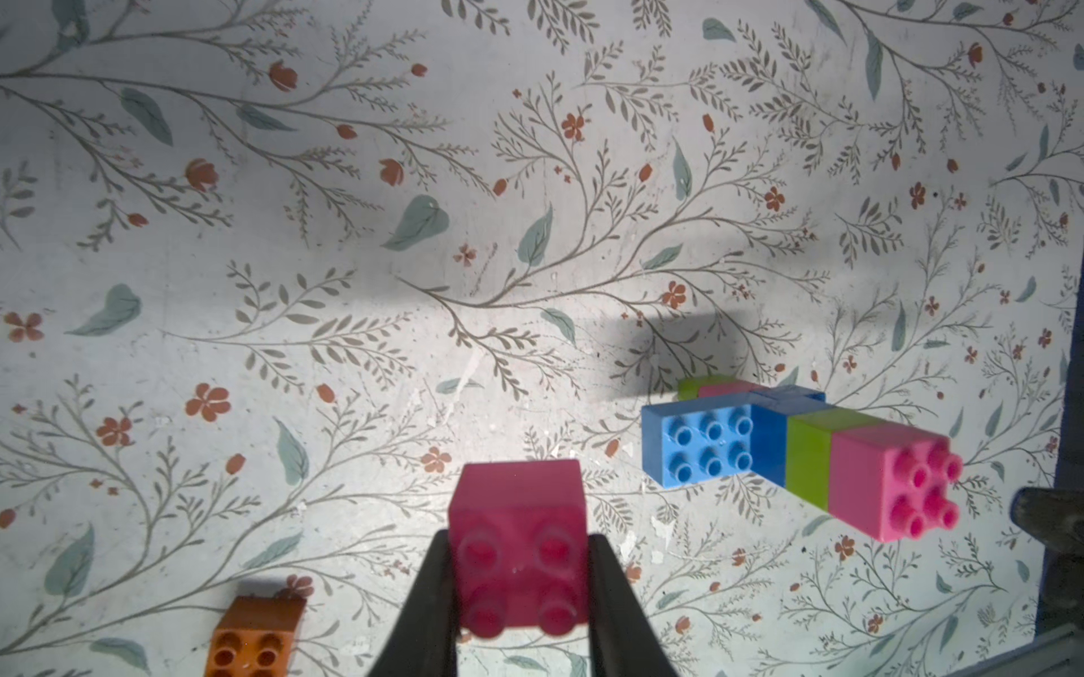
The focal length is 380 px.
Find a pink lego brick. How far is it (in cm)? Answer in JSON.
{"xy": [517, 509], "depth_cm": 8.4}
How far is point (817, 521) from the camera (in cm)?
28.1
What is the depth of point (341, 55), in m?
0.17
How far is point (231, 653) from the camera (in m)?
0.17
